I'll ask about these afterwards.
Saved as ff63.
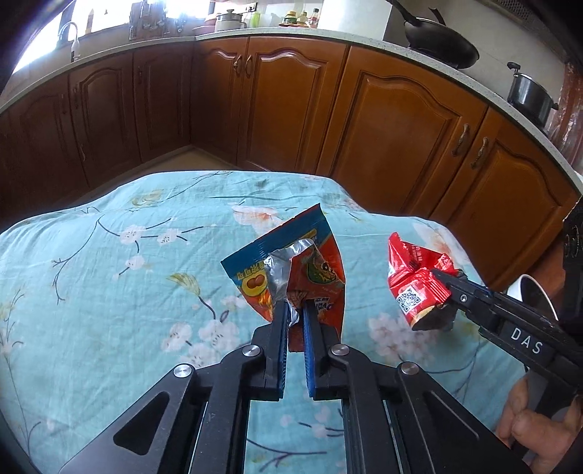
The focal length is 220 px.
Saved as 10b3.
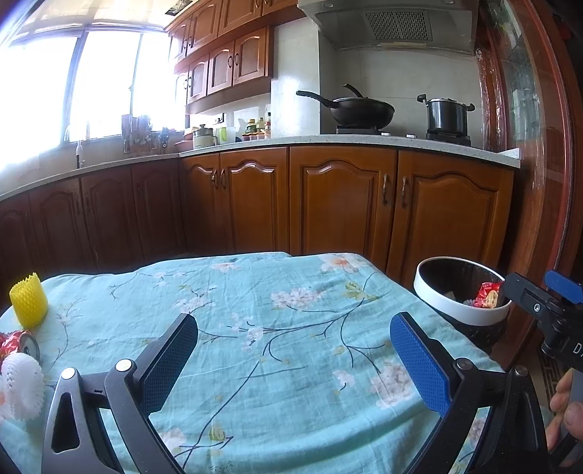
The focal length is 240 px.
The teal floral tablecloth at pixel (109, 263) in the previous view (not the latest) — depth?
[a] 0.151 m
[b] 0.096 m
[a] 0.151 m
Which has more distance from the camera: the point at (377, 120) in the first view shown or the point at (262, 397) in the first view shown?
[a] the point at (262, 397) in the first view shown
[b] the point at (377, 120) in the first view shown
[b] the point at (377, 120) in the first view shown
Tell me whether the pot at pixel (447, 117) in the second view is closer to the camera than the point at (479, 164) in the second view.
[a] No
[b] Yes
[a] No
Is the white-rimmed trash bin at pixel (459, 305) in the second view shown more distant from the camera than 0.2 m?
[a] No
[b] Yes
[b] Yes
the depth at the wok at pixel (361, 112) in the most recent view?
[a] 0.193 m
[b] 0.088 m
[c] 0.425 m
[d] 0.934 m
[d] 0.934 m
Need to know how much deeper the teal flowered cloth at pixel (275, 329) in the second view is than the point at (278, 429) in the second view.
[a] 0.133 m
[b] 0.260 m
[a] 0.133 m
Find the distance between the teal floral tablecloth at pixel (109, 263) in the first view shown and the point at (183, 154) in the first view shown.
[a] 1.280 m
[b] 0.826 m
[a] 1.280 m
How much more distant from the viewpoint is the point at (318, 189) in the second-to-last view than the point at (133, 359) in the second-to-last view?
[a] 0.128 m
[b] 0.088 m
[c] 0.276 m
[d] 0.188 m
[c] 0.276 m
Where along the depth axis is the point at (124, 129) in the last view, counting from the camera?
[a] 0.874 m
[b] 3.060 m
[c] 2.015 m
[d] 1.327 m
[d] 1.327 m
